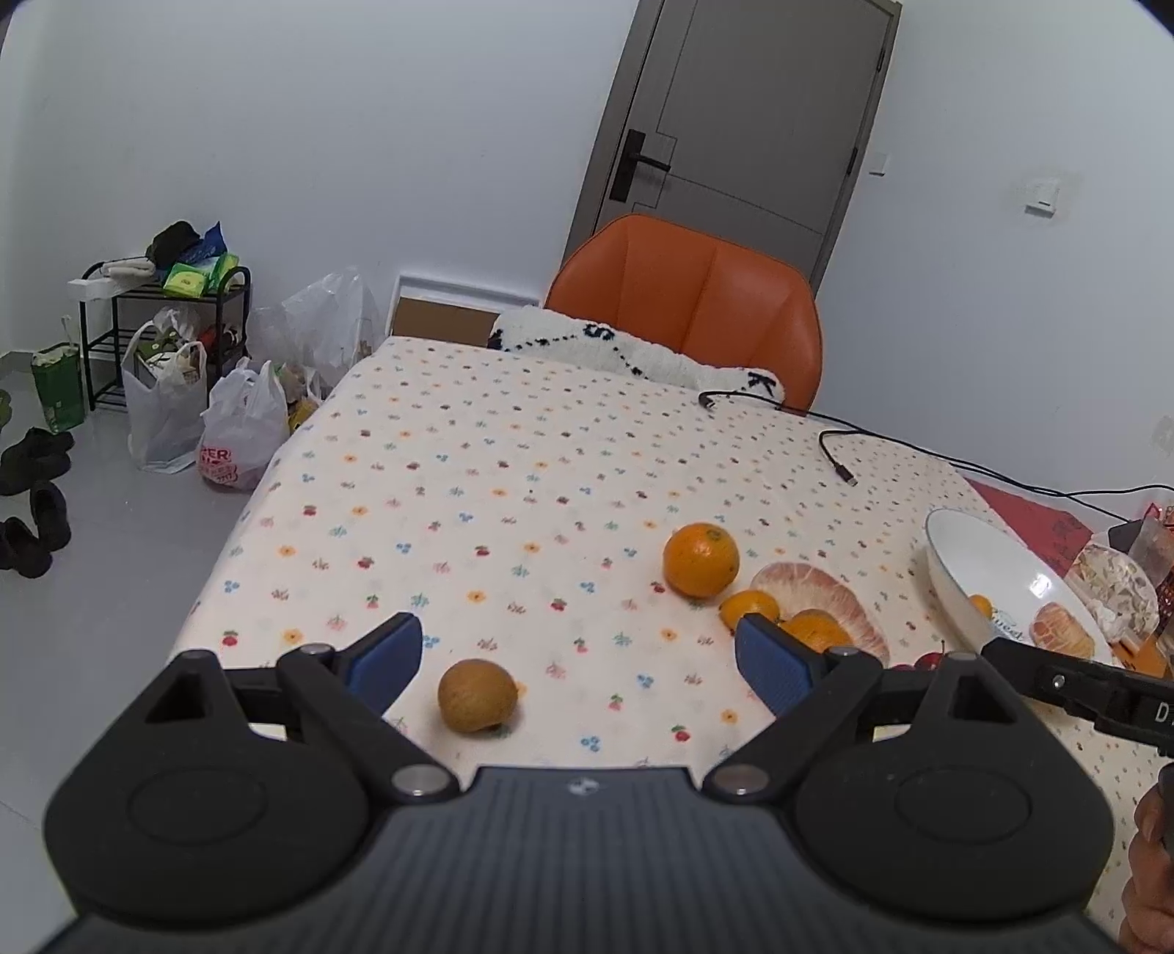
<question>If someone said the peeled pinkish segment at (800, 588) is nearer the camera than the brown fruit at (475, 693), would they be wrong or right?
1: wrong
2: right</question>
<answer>1</answer>
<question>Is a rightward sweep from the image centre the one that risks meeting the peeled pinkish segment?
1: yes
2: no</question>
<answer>1</answer>
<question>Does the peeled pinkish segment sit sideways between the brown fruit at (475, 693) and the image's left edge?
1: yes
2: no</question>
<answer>2</answer>
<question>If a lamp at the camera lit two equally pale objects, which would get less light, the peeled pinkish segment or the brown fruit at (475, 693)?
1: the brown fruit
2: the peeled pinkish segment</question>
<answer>2</answer>
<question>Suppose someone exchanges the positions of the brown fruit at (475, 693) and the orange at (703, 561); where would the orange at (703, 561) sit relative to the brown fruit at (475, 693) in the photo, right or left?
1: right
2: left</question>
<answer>2</answer>
